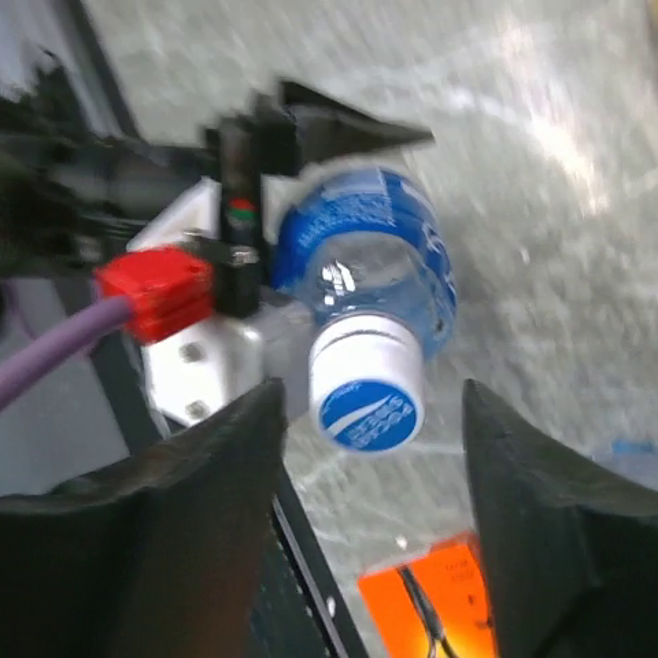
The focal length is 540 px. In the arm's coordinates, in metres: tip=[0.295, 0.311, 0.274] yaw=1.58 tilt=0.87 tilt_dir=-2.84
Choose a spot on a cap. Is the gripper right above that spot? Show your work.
Cap: pixel (368, 359)
Spot straight below the gripper: (371, 392)
Offset right in the picture ≈ 0.005 m
Offset up in the picture ≈ 0.011 m
Picture right, in the arm's axes = (cos(yaw), sin(yaw)) = (cos(1.58), sin(1.58)) = (-0.009, 1.000)
Picture up, in the arm's axes = (-sin(yaw), cos(yaw)) = (-1.000, -0.009)
Move = offset right × picture right + offset up × picture up = 0.005 × (-0.009, 1.000) + 0.011 × (-1.000, -0.009) = (-0.011, 0.005) m
Target = tip + move = (0.295, 0.311) + (-0.011, 0.005) = (0.284, 0.316) m
Length of the move = √((-0.011)² + 0.005²) = 0.012 m
Lined up (within 0.02 m)? 0.012 < 0.02, so yes
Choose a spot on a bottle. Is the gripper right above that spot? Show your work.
Bottle: pixel (361, 259)
Spot straight below the gripper: (371, 392)
Offset right in the picture ≈ -0.007 m
Offset up in the picture ≈ 0.037 m
Picture right, in the arm's axes = (cos(yaw), sin(yaw)) = (cos(1.58), sin(1.58)) = (-0.009, 1.000)
Picture up, in the arm's axes = (-sin(yaw), cos(yaw)) = (-1.000, -0.009)
Move = offset right × picture right + offset up × picture up = -0.007 × (-0.009, 1.000) + 0.037 × (-1.000, -0.009) = (-0.037, -0.007) m
Target = tip + move = (0.295, 0.311) + (-0.037, -0.007) = (0.258, 0.304) m
Length of the move = √((-0.037)² + (-0.007)²) = 0.038 m
Lined up (within 0.02 m)? 0.038 ≥ 0.02, so no
